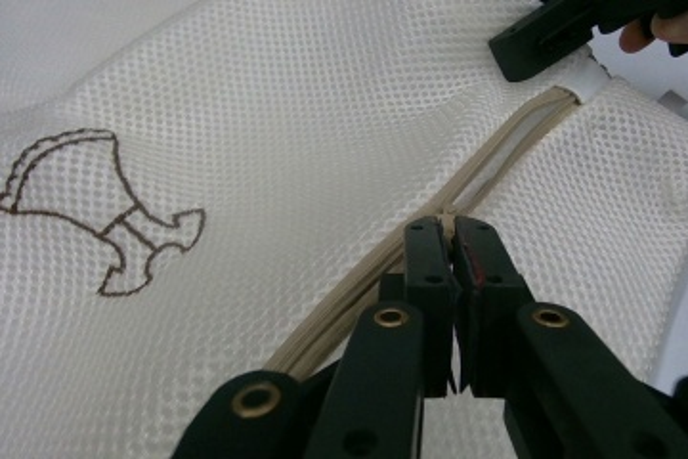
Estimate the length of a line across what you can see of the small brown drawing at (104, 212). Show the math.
True size ≈ 7.5 cm
Edges: (29, 147), (155, 256)
Size in pixels = sqrt((155 - 29)^2 + (256 - 147)^2) = 167 px
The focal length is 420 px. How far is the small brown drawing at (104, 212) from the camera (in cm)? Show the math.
Depth = focal length * true size / size in pixels = 420 * 7.5 / 167 = 18.9 cm
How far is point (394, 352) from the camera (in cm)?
6.4
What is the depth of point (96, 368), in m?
0.137
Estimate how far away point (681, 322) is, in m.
0.193
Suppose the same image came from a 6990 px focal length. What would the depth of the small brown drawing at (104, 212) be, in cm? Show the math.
Depth = focal length * true size / size in pixels = 6990 * 7.5 / 167 = 313.9 cm
